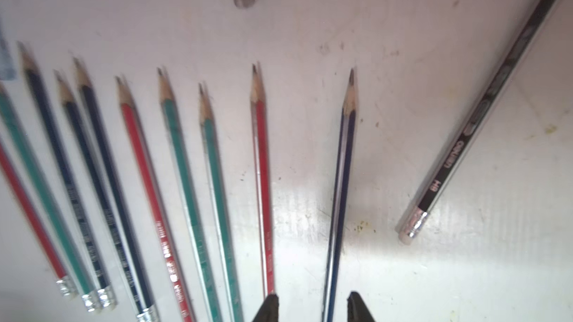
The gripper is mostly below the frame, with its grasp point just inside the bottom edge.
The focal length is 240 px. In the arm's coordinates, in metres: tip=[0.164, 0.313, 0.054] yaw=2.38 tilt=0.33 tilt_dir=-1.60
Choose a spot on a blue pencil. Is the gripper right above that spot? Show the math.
Blue pencil: pixel (339, 199)
Where the gripper would land: (334, 248)
Gap right in the picture: about 0.002 m
Gap up in the picture: about 0.028 m
Picture right, in the arm's axes = (cos(yaw), sin(yaw)) = (cos(2.38), sin(2.38)) = (-0.724, 0.690)
Picture up, in the arm's axes = (-sin(yaw), cos(yaw)) = (-0.690, -0.724)
Move = gap right * picture right + gap up * picture up = 0.002 * (-0.724, 0.690) + 0.028 * (-0.690, -0.724) = (-0.021, -0.019) m
Goal = tip + move = (0.164, 0.313) + (-0.021, -0.019) = (0.143, 0.294) m
Distance to move = sqrt((-0.021)^2 + (-0.019)^2) = 0.028 m
Lined up (within 0.02 m)? 0.028 >= 0.02, so no
